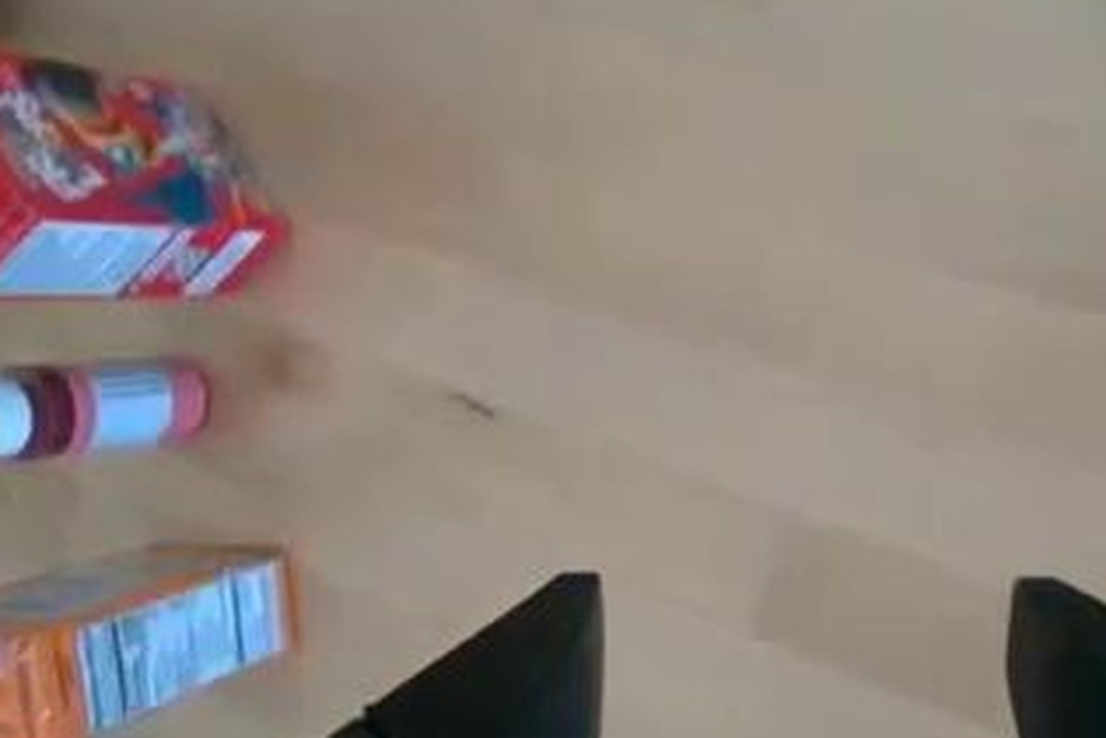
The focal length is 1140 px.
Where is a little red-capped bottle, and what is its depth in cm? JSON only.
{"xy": [57, 414], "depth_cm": 39.8}
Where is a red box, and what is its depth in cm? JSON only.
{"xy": [57, 169], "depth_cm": 35.4}
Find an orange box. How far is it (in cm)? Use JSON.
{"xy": [89, 652], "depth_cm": 36.8}
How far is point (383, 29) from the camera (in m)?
0.420
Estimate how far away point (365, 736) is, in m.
0.072
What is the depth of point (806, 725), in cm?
40.1
